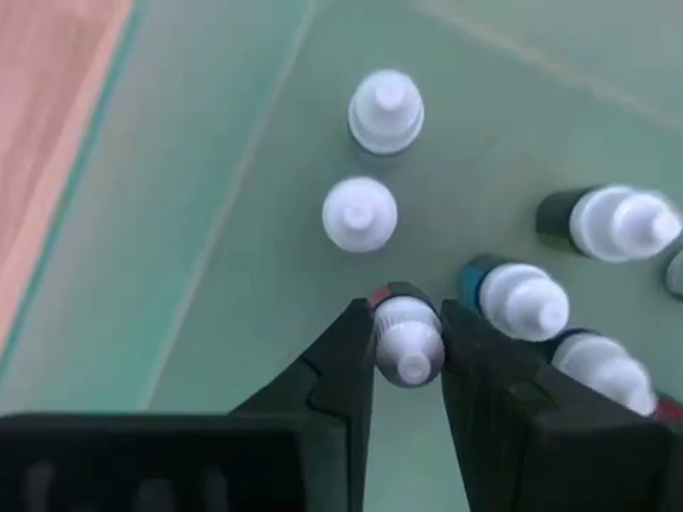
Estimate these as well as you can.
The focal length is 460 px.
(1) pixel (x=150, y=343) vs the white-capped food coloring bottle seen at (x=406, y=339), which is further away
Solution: pixel (x=150, y=343)
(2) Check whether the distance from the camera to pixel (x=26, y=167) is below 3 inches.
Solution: no
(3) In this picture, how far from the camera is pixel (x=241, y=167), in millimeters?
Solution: roughly 144 millimeters
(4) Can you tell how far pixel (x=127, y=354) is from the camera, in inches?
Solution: roughly 5.9 inches
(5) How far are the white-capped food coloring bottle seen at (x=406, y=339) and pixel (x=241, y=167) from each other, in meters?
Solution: roughly 0.082 meters
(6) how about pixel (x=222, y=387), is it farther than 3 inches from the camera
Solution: yes
